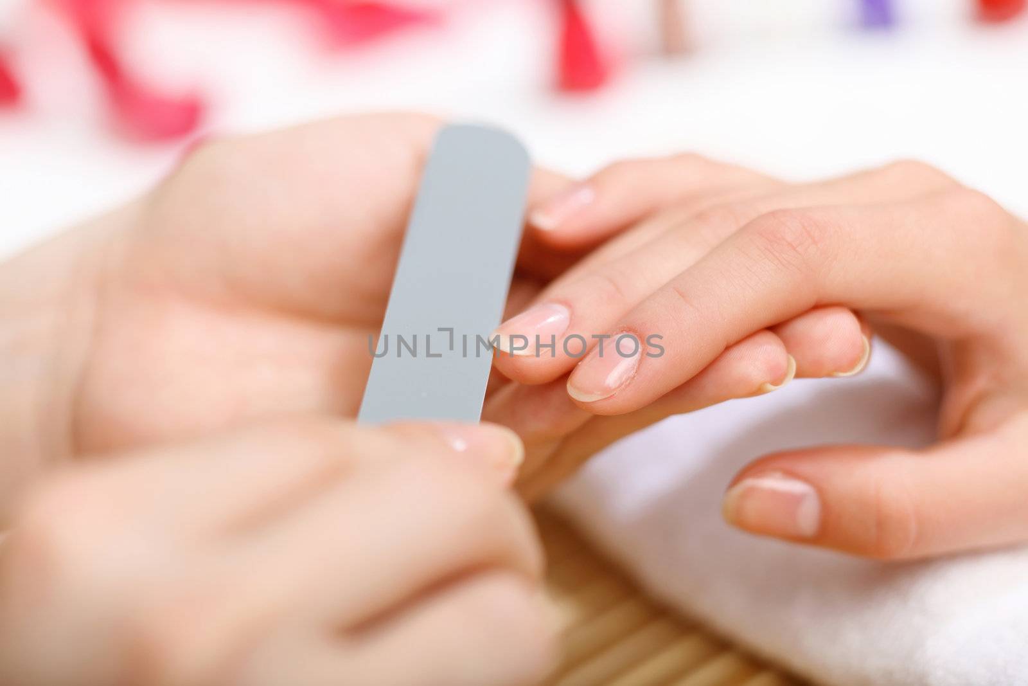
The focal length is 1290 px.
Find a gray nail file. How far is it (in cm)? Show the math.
Pixel: (450, 279)
Edges: (414, 418), (491, 130)
Size in pixels = √((491 − 414)² + (418 − 130)²) = 298 px
True size ≈ 5.6 cm
Distance = focal length × true size / size in pixels = 1290 × 5.6 / 298 = 24.2 cm
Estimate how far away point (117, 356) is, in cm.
29.2
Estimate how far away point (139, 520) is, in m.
0.159
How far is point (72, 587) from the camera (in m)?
0.156
